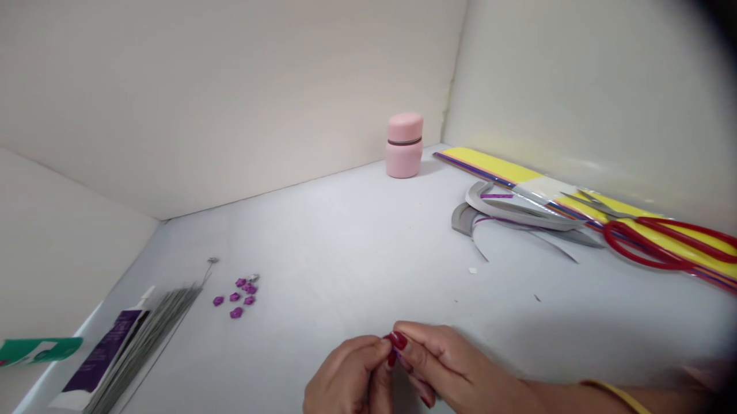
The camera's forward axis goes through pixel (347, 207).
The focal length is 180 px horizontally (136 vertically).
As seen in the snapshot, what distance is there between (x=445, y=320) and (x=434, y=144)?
583 millimetres

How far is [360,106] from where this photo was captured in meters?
0.563

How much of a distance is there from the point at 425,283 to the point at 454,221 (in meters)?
0.144

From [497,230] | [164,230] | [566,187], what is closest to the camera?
[497,230]

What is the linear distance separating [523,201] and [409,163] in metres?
0.226

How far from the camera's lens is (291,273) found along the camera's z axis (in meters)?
0.283

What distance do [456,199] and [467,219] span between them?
0.248 feet

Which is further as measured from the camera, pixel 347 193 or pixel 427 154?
pixel 427 154

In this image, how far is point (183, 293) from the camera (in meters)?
0.276

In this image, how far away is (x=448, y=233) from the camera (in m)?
0.294

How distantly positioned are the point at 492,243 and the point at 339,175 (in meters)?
0.372

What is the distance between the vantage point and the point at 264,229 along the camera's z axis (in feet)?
1.207

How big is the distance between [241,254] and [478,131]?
2.042ft

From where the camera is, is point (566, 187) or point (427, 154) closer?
point (566, 187)

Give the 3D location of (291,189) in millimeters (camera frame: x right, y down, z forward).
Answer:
(-147, -64, 475)

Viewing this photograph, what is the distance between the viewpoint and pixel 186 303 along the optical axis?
27.1 centimetres

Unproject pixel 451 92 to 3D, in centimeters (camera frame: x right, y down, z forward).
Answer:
(25.8, -37.8, 44.3)

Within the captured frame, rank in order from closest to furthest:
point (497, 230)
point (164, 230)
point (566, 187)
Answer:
point (497, 230), point (566, 187), point (164, 230)

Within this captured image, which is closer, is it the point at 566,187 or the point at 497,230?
the point at 497,230

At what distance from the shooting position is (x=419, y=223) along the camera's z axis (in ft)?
1.049

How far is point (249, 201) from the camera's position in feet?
1.487

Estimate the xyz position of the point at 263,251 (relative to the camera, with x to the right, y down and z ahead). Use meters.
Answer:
(-0.151, 0.106, 0.324)

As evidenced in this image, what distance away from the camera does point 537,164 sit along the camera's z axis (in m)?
0.353
